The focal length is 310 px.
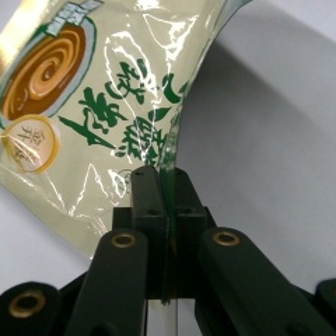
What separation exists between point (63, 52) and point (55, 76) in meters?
0.014

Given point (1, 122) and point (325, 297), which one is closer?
point (325, 297)

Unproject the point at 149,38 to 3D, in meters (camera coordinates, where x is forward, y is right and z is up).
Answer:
(0.132, -0.008, 0.056)

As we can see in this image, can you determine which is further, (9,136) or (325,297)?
(9,136)

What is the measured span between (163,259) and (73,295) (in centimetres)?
2.5

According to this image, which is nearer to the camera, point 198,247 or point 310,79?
point 198,247

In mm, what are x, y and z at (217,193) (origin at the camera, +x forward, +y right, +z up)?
(125, 19, -10)

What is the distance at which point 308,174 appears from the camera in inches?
4.72

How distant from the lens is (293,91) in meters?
0.132

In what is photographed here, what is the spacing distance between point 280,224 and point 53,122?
0.103m

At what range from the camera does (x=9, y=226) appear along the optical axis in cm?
14.4

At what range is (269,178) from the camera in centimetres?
12.3

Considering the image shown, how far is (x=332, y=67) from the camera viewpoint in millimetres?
132

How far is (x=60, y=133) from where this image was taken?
133 millimetres

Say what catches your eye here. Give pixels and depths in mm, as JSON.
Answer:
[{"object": "beige snack pouch", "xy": [115, 105], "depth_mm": 123}]

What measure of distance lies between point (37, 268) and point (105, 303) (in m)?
0.098

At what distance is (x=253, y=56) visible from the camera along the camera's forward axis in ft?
0.465

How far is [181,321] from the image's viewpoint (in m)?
0.092
